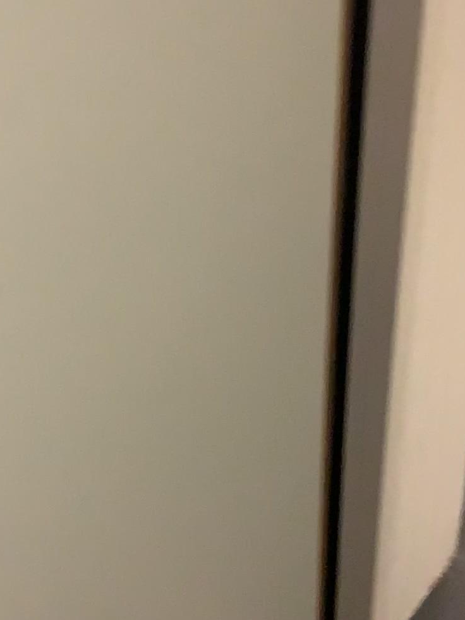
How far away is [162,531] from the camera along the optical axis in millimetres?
940

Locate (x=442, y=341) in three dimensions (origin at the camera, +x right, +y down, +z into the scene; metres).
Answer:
(0.31, 0.05, 1.52)

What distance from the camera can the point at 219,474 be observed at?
0.98m

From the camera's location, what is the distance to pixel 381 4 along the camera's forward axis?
3.24ft

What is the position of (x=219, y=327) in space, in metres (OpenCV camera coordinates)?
(-0.01, 0.02, 0.90)

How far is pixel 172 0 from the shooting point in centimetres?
73

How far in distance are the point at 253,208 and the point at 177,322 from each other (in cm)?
13

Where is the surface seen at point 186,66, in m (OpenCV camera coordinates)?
(-0.03, -0.18, 0.75)

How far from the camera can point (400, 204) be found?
3.78ft

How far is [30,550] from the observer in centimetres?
80

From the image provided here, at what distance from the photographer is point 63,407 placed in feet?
2.53

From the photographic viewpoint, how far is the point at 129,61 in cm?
70

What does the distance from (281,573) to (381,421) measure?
0.25 meters

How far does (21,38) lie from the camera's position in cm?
63
